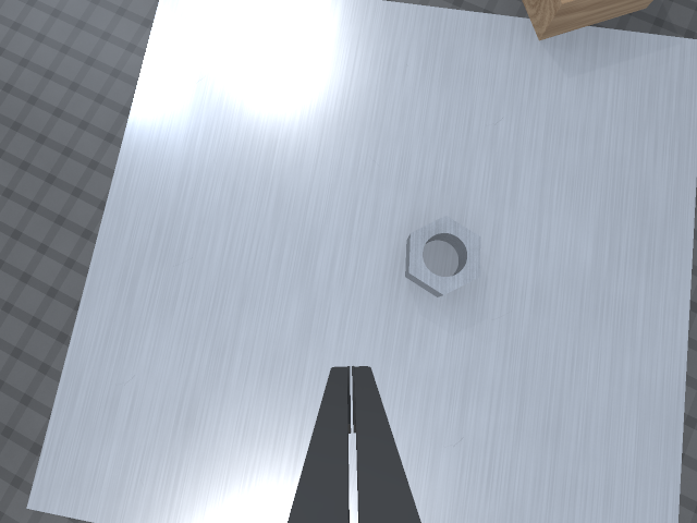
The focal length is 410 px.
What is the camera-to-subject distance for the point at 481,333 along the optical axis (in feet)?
0.773

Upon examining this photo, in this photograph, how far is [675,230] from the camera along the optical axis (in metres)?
0.240

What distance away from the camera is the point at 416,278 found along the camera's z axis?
22.3cm

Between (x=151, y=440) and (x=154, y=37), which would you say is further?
(x=154, y=37)

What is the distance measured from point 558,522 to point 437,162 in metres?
0.213

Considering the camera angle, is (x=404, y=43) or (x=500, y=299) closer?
(x=500, y=299)

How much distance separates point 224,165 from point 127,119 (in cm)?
7.3

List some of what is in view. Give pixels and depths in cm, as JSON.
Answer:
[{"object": "nut", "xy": [463, 250], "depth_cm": 22.9}]

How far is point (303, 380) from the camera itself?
0.235m

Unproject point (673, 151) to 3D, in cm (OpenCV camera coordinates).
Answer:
(19.8, -6.7, 24.7)

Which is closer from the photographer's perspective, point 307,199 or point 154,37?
point 307,199

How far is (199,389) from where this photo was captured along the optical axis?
0.777 ft

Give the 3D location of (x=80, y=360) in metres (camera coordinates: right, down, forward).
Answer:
(-0.160, 0.059, 0.242)

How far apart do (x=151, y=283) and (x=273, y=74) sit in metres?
0.154

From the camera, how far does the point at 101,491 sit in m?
0.231

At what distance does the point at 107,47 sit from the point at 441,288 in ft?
0.883

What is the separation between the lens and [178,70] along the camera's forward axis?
0.877ft

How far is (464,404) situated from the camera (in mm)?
230
